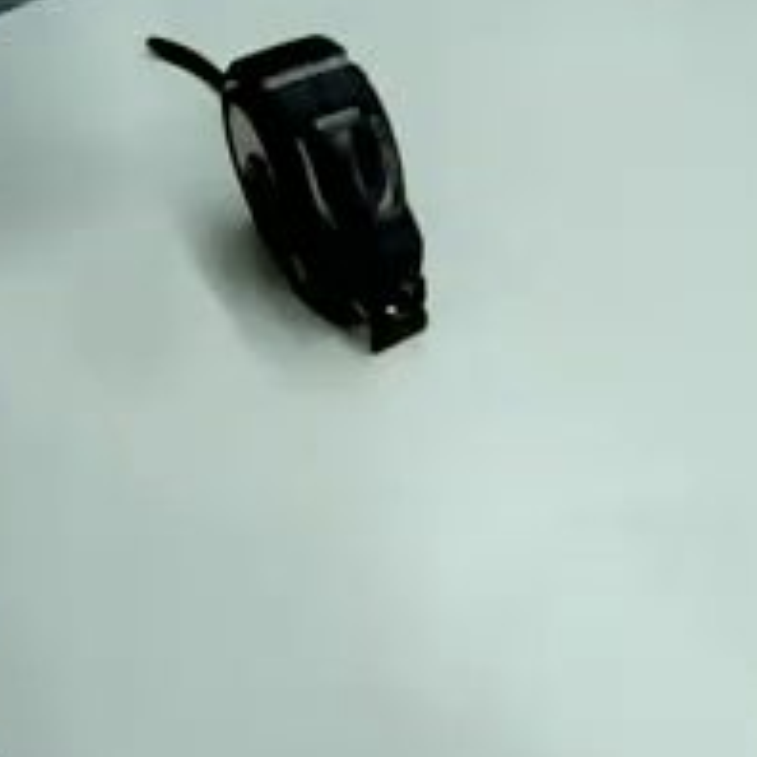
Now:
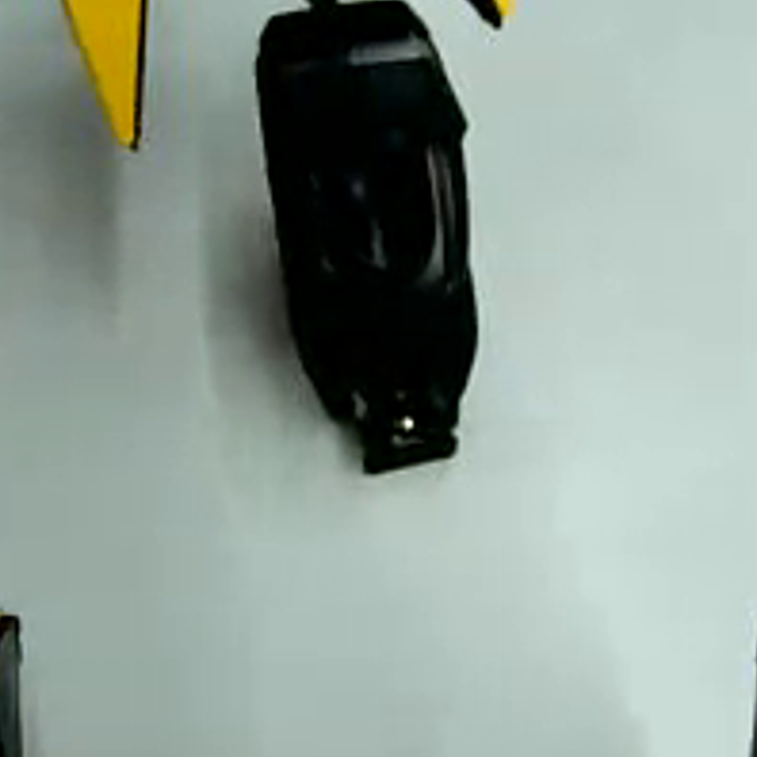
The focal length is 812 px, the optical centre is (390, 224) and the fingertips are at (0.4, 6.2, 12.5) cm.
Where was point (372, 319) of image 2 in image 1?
[354, 244]
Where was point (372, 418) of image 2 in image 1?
[371, 312]
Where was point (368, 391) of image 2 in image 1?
[362, 297]
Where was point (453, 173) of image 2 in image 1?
[385, 134]
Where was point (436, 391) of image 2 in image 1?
[405, 283]
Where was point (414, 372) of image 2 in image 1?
[388, 270]
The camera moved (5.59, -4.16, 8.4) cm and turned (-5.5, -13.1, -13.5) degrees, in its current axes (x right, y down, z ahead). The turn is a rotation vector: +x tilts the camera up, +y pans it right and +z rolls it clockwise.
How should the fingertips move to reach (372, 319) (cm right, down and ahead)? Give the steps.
Same point in image 1: (354, 244)
Lens distortion: small
Corrected for the turn = (354, 244) rotated by (5.5, 13.1, 13.5) degrees = (545, 179)
Parallax in x = 545 − 372 = 173 px
Pixels from centre = 545 − 390 = 155 px
Depth = (focal length × move right − pixels from centre × move ahead) ÷ parallax = (812 × 5.59 − 155 × 8.4) ÷ 173 = (4539.08 − 1302) ÷ 173 = 3237.08 ÷ 173 = 18.7 cm
Right of the camera = (x − centre x) × depth ÷ focal length = (372 − 390) × 18.7 ÷ 812 = -0.4 cm
Down from the camera = (y − centre y) × depth ÷ focal length = (319 − 224) × 18.7 ÷ 812 = 2.2 cm
Offset = (right, down, depth) − fingertips = (-0.4, 2.2, 18.7) − (0.4, 6.2, 12.5) = (-0.8, -4.0, 6.2) cm
Between the fingers? no
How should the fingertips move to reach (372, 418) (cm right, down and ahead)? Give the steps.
Same point in image 1: (371, 312)
Lens distortion: small
Corrected for the turn = (371, 312) rotated by (5.5, 13.1, 13.5) degrees = (546, 250)
Parallax in x = 546 − 372 = 174 px
Pixels from centre = 546 − 390 = 156 px
Depth = (focal length × move right − pixels from centre × move ahead) ÷ parallax = (812 × 5.59 − 156 × 8.4) ÷ 174 = (4539.08 − 1310.4) ÷ 174 = 3228.68 ÷ 174 = 18.6 cm
Right of the camera = (x − centre x) × depth ÷ focal length = (372 − 390) × 18.6 ÷ 812 = -0.4 cm
Down from the camera = (y − centre y) × depth ÷ focal length = (418 − 224) × 18.6 ÷ 812 = 4.4 cm
Offset = (right, down, depth) − fingertips = (-0.4, 4.4, 18.6) − (0.4, 6.2, 12.5) = (-0.8, -1.8, 6.1) cm
Between the fingers? no
